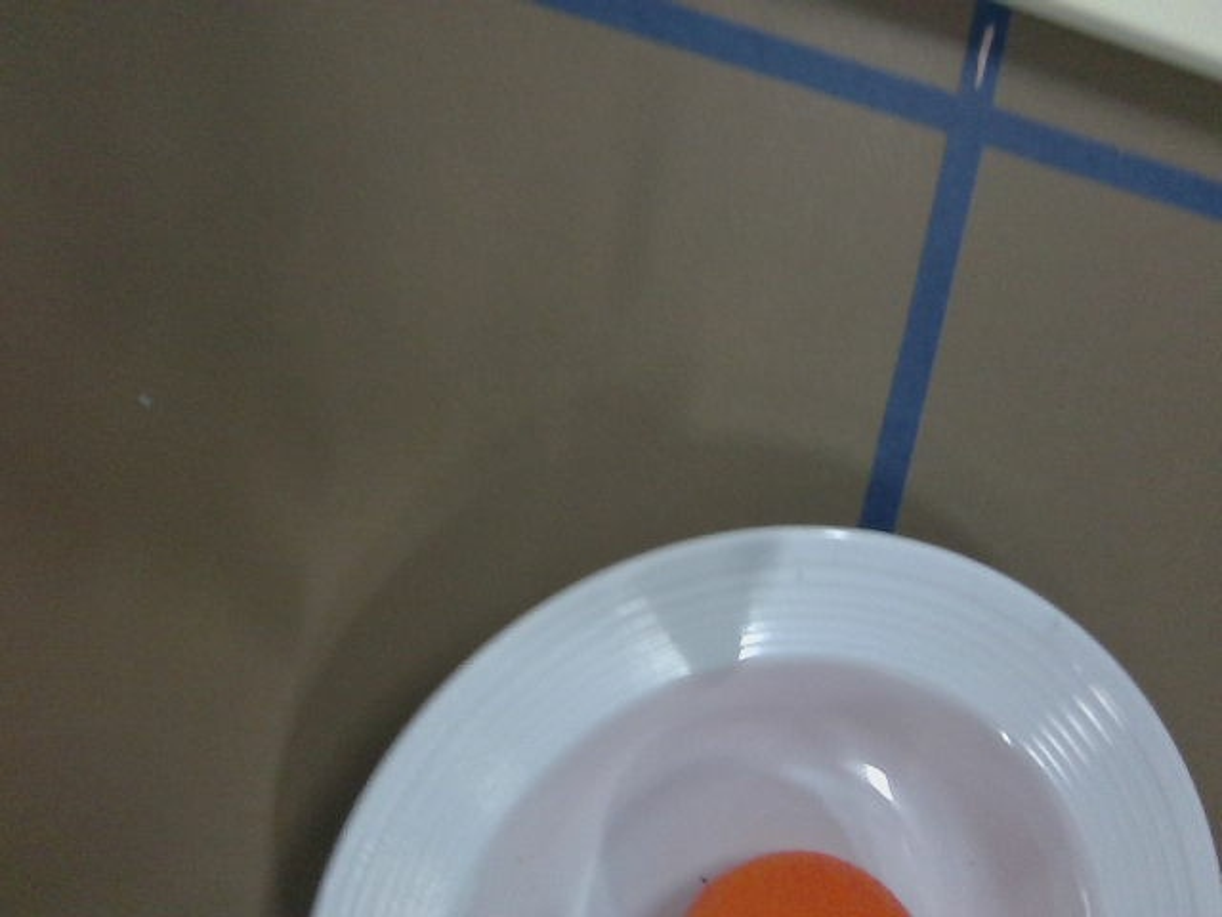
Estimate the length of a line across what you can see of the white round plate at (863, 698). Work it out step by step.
Actual size ≈ 17.1 cm
Edge pixels: (411, 722), (1159, 722)
Size in pixels = 1159 − 411 = 748 px
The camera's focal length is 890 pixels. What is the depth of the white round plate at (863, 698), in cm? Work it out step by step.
Depth = focal length × actual size / size in pixels = 890 × 17.1 / 748 = 20.3 cm
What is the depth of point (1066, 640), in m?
0.203
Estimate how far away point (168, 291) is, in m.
0.206
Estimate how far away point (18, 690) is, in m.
0.205
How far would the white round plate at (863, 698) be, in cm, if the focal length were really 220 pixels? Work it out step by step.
Depth = focal length × actual size / size in pixels = 220 × 17.1 / 748 = 5.0 cm
